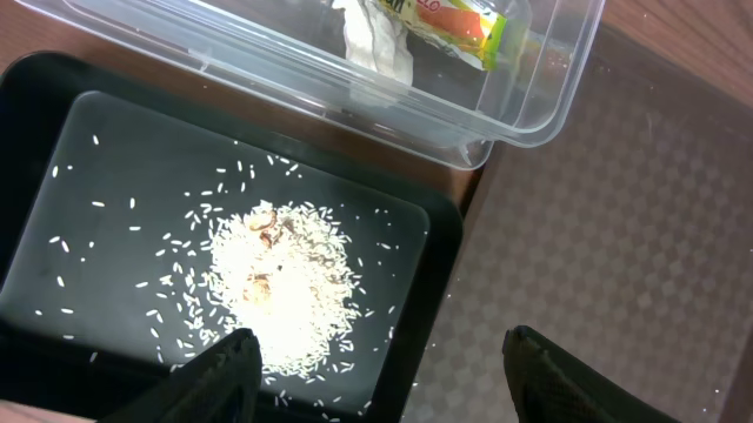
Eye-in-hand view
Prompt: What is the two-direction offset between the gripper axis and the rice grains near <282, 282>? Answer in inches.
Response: The alignment correction needed for the rice grains near <282, 282> in gripper coordinates is 2.5 inches to the left and 3.3 inches down.

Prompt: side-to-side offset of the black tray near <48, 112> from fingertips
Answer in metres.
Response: 0.200 metres to the left.

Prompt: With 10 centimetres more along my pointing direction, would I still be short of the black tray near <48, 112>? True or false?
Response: True.

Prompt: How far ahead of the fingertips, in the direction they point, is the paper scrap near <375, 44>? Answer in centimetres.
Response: Estimated 18.8 centimetres.

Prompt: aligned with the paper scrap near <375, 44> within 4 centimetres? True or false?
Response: False.

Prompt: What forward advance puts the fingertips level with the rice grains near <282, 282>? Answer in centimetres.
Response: 14.0 centimetres forward.

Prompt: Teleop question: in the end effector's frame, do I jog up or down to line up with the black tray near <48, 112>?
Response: In the end effector's frame, pointing straight at the black tray near <48, 112> requires the gripper to move up.

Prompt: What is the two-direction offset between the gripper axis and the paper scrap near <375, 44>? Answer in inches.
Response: It's 0.1 inches to the left and 2.4 inches up.

